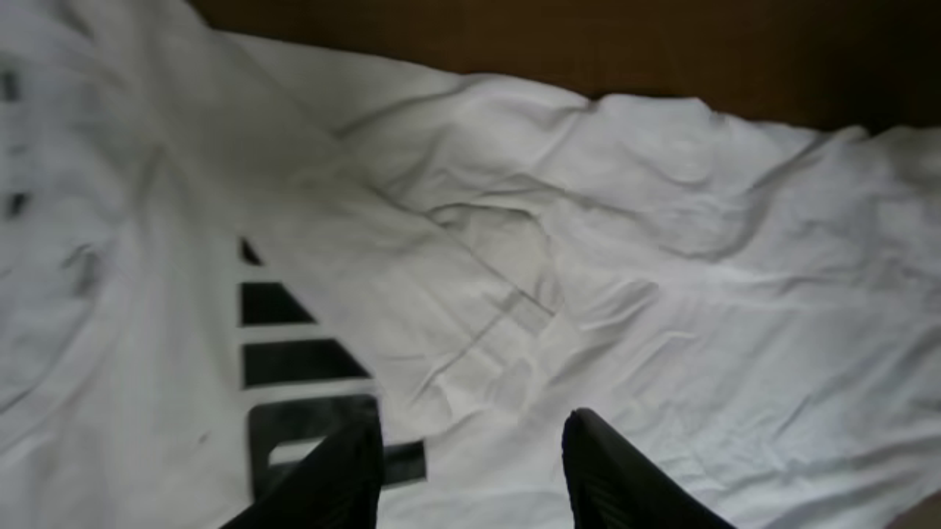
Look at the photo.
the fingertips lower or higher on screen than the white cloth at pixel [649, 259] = lower
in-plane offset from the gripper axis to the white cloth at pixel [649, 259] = 11 cm right, then 6 cm down
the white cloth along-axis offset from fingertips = 20 cm
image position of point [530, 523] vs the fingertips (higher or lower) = lower
